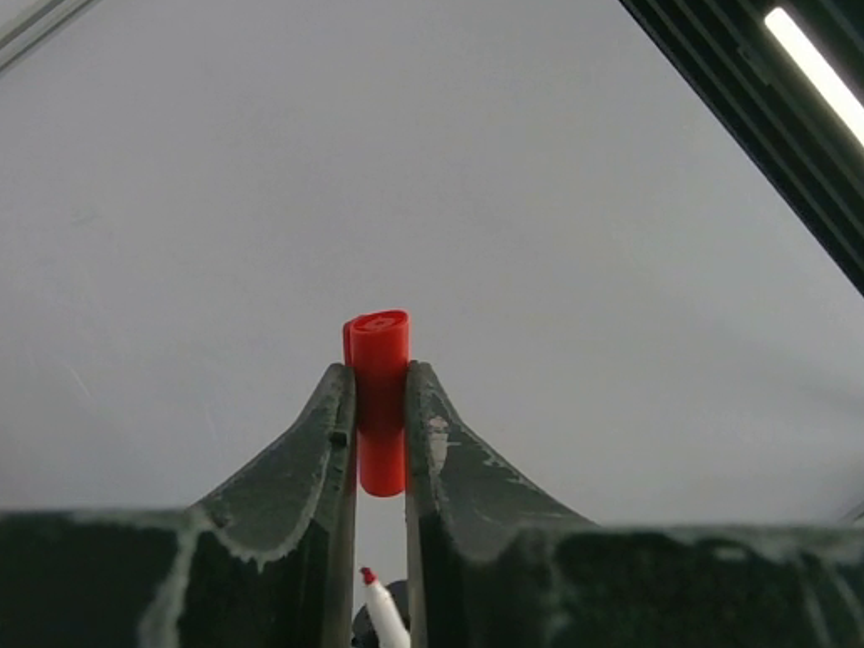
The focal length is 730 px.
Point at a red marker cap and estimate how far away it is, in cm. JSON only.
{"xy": [375, 332], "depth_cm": 13.8}
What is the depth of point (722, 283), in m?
0.810
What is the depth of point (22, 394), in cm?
83.6
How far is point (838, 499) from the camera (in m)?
0.795
